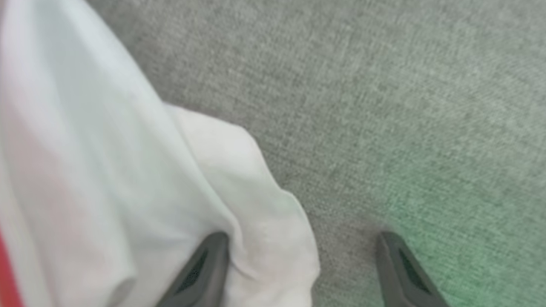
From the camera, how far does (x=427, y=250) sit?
9.5cm

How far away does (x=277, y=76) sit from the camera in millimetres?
99

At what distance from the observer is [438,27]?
0.098m

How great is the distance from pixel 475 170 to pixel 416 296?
4.0 cm

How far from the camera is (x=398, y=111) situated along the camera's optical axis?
0.320 ft

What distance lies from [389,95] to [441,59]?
0.017 metres

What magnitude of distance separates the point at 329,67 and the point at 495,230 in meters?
0.063

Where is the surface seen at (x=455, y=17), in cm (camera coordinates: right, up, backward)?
(4.9, 3.6, -9.8)

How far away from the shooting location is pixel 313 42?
9.9cm

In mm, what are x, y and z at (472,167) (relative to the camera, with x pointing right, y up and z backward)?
(54, -4, -96)

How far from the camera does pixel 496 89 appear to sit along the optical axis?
0.096 meters

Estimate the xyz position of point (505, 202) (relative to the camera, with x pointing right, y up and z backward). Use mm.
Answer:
(63, -13, -95)

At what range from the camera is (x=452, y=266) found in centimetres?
9.5

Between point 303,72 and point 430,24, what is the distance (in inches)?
1.43

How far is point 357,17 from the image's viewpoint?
3.90 inches

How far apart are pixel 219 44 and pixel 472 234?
0.085m

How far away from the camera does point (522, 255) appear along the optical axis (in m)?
0.094
